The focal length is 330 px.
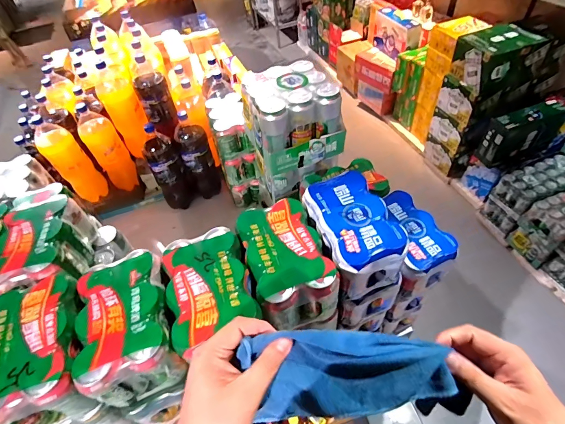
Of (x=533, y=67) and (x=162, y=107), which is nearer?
(x=162, y=107)

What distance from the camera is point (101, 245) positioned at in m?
0.74

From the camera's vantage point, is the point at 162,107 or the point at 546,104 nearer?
the point at 162,107

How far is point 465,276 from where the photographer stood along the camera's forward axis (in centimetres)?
199.1

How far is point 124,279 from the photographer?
1.691ft

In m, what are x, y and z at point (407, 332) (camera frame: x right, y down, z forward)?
(0.341, 0.328, 0.889)

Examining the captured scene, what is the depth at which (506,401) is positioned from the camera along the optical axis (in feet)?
1.11

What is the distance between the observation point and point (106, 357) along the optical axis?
0.45 m

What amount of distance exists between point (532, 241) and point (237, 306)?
82.25 inches

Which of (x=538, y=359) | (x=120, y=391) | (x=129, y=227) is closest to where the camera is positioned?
(x=120, y=391)

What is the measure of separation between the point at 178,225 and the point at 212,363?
922mm

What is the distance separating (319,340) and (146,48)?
125.1cm

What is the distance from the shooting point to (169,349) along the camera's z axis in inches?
17.86

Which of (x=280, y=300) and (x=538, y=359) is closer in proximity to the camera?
(x=280, y=300)

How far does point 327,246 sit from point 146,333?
0.31 meters

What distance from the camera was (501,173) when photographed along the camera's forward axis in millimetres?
2110

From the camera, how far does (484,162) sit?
2.15m

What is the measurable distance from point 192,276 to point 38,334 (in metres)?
0.23

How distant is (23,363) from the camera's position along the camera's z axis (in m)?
0.45

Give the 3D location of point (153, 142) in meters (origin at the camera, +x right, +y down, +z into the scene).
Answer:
(-0.414, -0.224, 1.049)

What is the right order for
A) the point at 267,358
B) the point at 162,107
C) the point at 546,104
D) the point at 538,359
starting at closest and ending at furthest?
1. the point at 267,358
2. the point at 162,107
3. the point at 538,359
4. the point at 546,104

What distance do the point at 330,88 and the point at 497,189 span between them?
177.0 centimetres

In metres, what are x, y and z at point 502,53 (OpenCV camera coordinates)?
(1.227, -0.886, 1.818)
